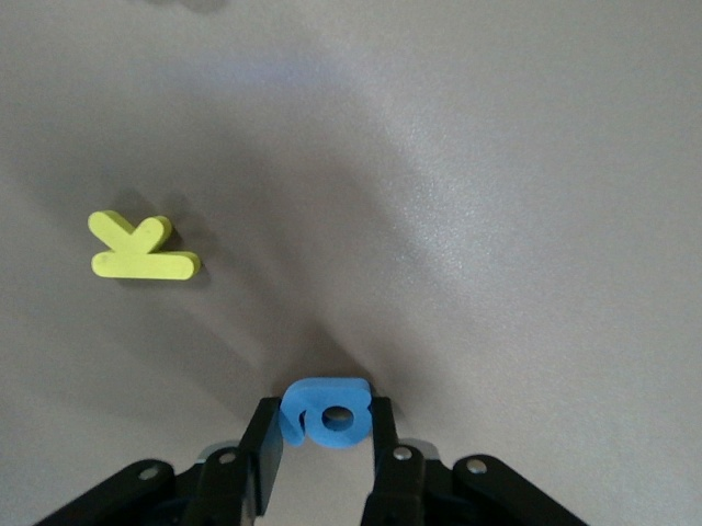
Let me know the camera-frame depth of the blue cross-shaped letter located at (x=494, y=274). Blue cross-shaped letter not visible
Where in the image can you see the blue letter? (x=327, y=413)
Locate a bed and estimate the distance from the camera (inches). Not found
